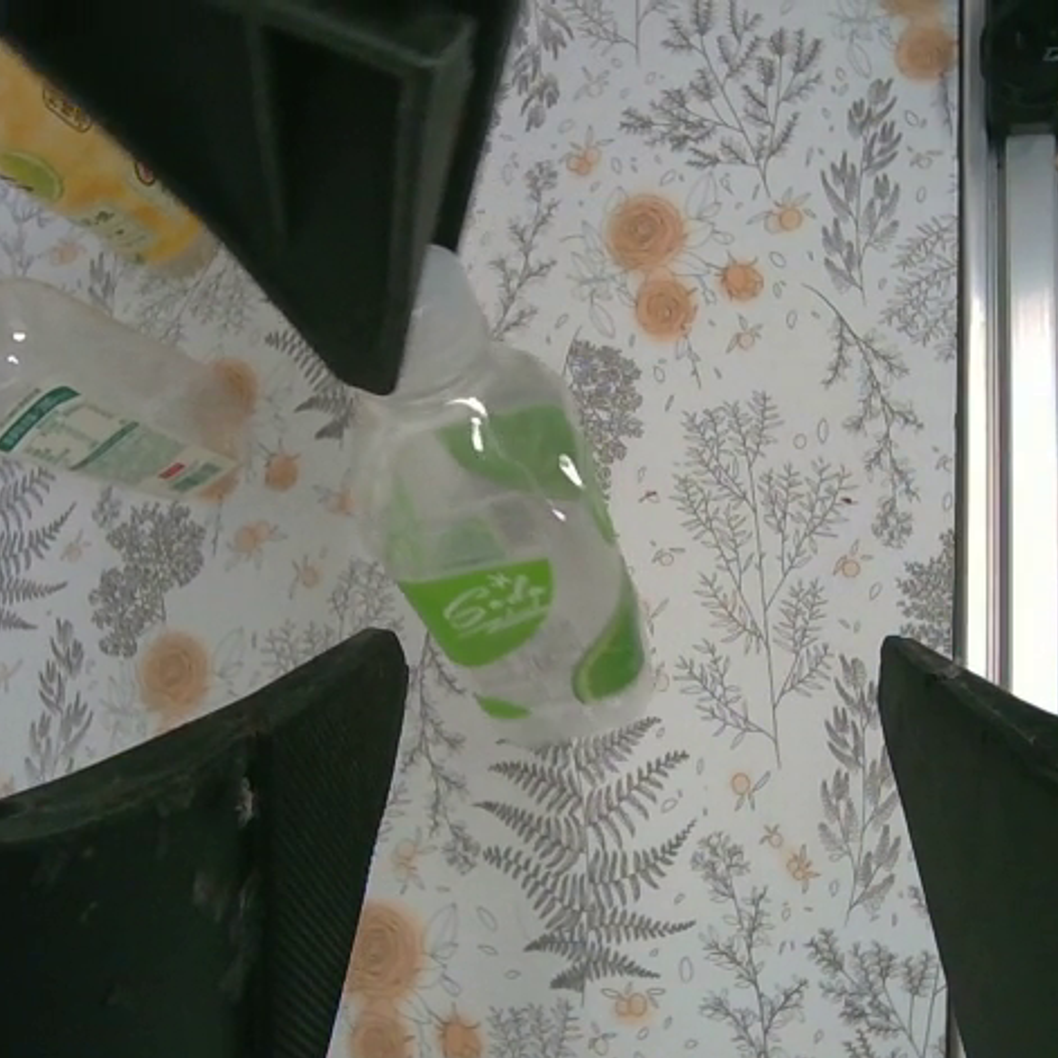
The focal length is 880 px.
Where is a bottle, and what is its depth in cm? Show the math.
Location: (475, 481)
Edge pixels: (369, 540), (590, 464)
Apparent size = √((590 - 369)² + (540 - 464)²) = 234 px
Physical size ≈ 5.6 cm
Distance = focal length · physical size / apparent size = 880 · 5.6 / 234 = 21.1 cm
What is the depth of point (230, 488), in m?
0.457
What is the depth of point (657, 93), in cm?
44.5
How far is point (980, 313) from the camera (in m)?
0.400
